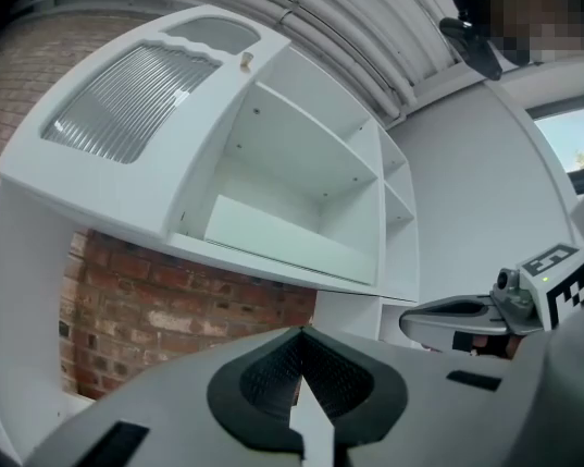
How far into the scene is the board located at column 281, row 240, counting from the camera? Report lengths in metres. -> 0.224
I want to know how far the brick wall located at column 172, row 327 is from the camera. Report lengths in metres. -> 0.348
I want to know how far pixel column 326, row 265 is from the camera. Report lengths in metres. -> 0.257
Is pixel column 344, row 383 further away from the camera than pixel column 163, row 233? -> No.
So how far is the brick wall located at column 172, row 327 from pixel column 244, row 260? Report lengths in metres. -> 0.375
